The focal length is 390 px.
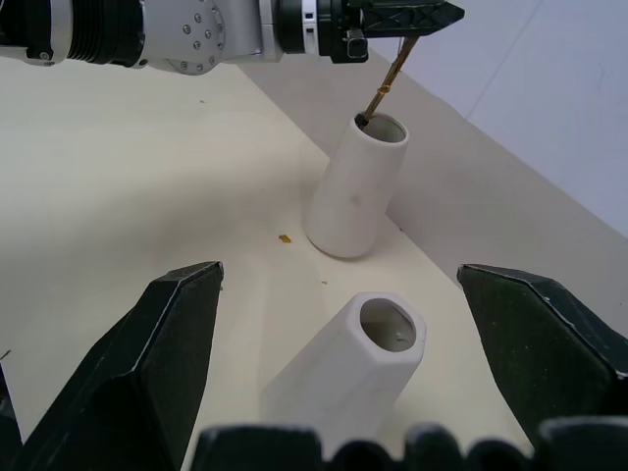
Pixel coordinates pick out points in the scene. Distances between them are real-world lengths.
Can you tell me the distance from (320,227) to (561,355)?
1.104 ft

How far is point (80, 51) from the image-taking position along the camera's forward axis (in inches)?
8.87

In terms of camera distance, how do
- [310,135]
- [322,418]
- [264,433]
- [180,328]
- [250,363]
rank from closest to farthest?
[264,433], [180,328], [322,418], [250,363], [310,135]

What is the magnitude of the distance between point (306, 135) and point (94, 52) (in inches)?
14.03

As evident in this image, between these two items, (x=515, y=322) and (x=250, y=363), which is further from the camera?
(x=250, y=363)

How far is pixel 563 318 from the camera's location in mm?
67

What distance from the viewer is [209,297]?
9.4cm

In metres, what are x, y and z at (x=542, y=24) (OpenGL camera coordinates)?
(0.374, 0.337, -0.615)

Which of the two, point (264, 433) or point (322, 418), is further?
point (322, 418)

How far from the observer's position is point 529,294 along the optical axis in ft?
0.246

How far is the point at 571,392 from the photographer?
64 millimetres

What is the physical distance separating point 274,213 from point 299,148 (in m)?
0.140

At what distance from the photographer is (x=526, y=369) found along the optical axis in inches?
2.95

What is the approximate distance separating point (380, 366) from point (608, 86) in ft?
2.105

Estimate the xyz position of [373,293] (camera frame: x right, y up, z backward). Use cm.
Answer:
(3.3, -3.2, -20.3)

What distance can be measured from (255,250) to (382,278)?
139 mm

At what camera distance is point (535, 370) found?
0.072m

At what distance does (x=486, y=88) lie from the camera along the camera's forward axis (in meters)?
0.707

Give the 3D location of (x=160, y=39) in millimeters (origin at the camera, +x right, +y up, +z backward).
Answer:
(-97, 126, -249)

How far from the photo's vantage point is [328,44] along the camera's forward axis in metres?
0.295

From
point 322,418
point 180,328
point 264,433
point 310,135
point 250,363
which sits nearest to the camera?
point 264,433

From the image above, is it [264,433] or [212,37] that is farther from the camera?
[212,37]

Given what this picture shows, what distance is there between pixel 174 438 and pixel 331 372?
0.472 ft
